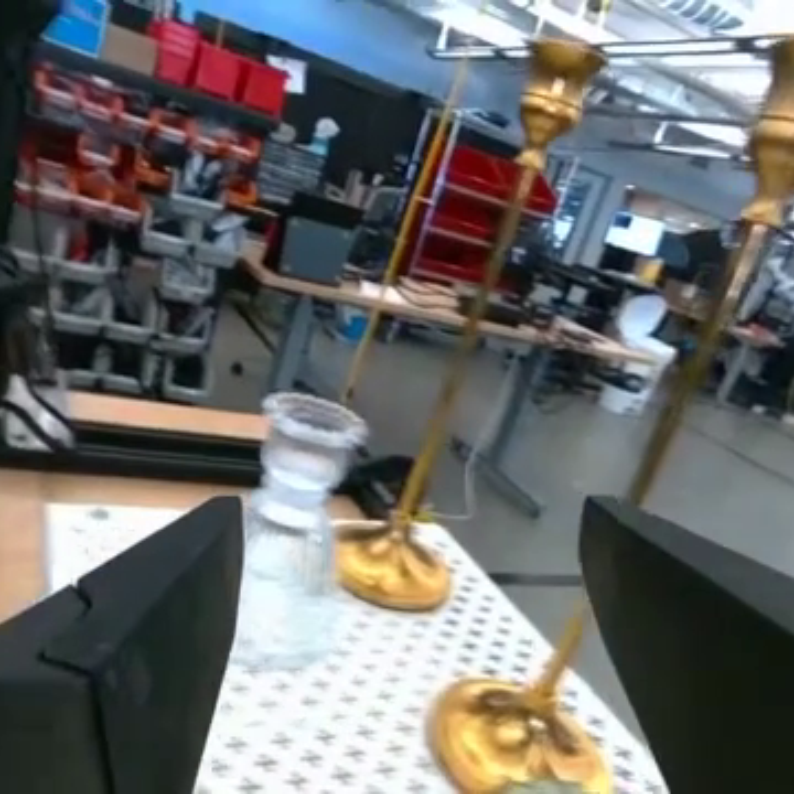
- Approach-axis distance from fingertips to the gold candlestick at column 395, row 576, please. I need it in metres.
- Roughly 0.186 m ahead of the tips.
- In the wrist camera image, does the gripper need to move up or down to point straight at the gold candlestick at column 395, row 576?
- Down, in the image.
